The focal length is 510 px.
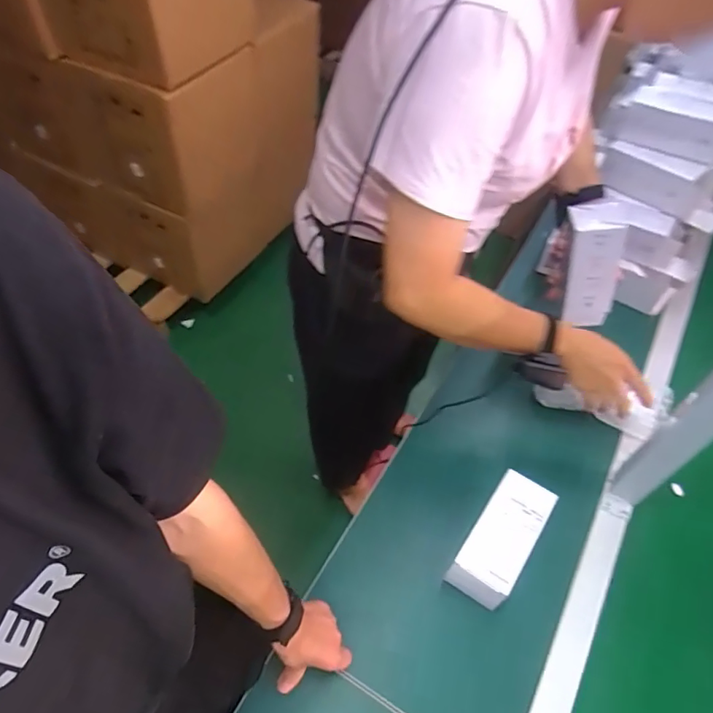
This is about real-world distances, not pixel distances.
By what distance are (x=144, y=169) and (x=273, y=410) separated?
83.9 centimetres

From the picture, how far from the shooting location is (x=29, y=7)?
132.5cm

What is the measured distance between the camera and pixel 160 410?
0.946ft

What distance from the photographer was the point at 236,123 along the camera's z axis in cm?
173.6

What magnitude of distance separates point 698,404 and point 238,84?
155.0 centimetres

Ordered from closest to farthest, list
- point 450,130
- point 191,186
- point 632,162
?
point 450,130 < point 632,162 < point 191,186

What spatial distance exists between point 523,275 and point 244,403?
97.3cm

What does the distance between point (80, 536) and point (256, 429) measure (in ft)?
4.692

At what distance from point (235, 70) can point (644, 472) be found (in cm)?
154.1

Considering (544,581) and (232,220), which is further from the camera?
(232,220)

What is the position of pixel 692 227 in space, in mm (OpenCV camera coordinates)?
(636, -242, 1030)

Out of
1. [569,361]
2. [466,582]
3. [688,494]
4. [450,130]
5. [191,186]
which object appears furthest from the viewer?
[191,186]

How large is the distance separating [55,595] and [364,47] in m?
0.609

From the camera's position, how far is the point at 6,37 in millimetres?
1430

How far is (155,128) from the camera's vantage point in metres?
1.422

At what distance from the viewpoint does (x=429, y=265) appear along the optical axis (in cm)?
61.0

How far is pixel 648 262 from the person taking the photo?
1.010 metres

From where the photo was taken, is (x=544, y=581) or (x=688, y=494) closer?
(x=544, y=581)

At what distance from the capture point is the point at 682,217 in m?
1.018

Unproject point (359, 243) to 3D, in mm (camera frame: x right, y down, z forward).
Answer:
(3, -164, 766)

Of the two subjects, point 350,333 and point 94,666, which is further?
point 350,333

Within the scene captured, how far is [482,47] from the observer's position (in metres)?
0.486

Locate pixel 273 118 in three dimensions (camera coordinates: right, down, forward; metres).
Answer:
(-0.282, -0.785, 1.745)
